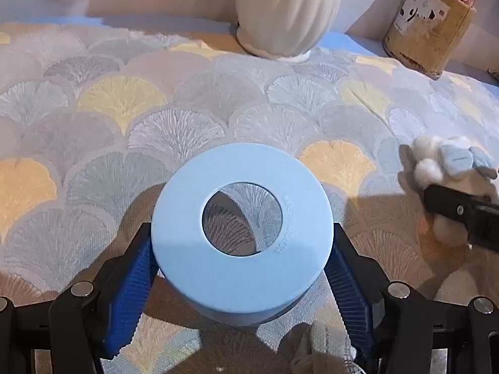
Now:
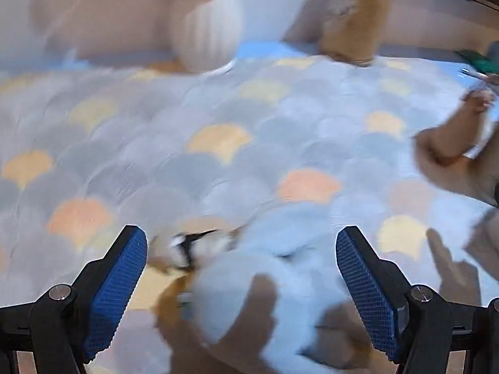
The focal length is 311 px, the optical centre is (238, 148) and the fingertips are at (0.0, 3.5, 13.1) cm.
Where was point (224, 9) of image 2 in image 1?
out of view
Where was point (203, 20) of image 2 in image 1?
out of view
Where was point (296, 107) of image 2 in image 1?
[404, 124]
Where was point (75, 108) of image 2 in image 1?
[93, 85]
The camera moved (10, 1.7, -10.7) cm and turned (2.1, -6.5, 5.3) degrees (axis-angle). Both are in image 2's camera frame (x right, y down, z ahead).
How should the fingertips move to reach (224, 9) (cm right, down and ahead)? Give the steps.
Match in image 1: out of view, so can't triangulate
Estimated depth ≈ 31.3 cm
Right of the camera ≈ -1.6 cm
Down from the camera ≈ -15.0 cm
From the fingertips = (right, down, depth) - fingertips = (-1.6, -15.0, 31.3) - (0.0, 3.5, 13.1) = (-1.6, -18.5, 18.2) cm
If I closed now, would that point be between the fingertips? no
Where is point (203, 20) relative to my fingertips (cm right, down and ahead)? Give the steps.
Match in image 1: out of view, so can't triangulate
Estimated depth ≈ 31.3 cm
Right of the camera ≈ -3.8 cm
Down from the camera ≈ -13.7 cm
From the fingertips = (right, down, depth) - fingertips = (-3.8, -13.7, 31.3) - (0.0, 3.5, 13.1) = (-3.8, -17.2, 18.2) cm
If I closed now, would that point be between the fingertips? no
